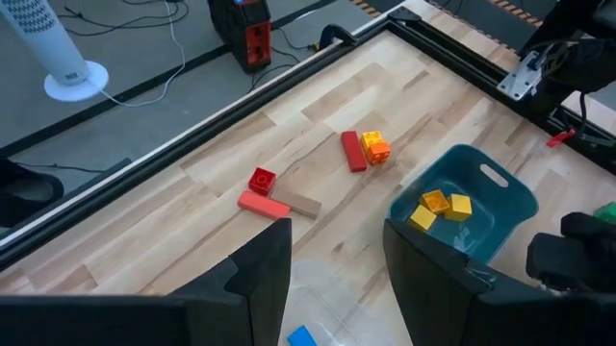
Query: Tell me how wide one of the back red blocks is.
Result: 3.7 centimeters
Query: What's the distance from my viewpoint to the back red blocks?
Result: 47.5 centimeters
